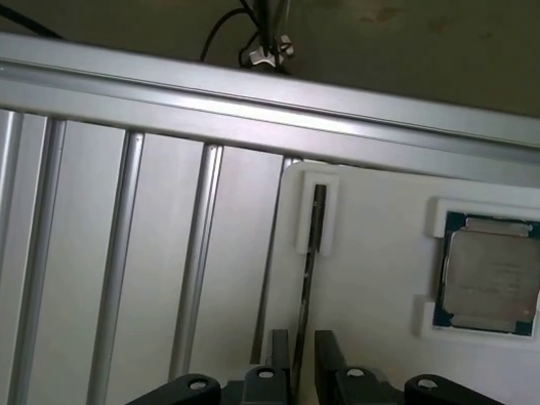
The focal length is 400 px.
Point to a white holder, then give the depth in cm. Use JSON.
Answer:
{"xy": [304, 240], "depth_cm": 18.4}

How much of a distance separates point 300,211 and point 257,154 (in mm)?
37

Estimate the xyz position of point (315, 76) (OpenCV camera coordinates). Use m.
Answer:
(0.116, -0.325, 1.031)

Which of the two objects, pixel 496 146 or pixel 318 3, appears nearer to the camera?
pixel 496 146

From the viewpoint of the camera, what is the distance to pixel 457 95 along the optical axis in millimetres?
1032

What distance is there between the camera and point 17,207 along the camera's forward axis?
0.662 ft

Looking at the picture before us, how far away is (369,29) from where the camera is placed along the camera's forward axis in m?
1.035

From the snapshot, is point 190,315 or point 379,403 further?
point 190,315

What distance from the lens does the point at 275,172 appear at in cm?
19.9

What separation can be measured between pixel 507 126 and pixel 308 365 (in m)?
0.152

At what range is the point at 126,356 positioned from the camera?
8.08 inches

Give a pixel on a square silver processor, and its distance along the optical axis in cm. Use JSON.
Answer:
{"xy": [488, 271], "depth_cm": 17.9}

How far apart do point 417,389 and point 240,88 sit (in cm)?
15.1

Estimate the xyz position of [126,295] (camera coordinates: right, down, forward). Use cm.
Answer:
(-7.2, 4.7, 20.4)

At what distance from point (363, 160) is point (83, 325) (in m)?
0.163

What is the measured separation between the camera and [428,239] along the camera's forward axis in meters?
0.190

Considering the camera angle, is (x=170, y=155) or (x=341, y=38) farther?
(x=341, y=38)

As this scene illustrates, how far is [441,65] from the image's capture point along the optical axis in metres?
1.034

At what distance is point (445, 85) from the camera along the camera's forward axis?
40.67 inches
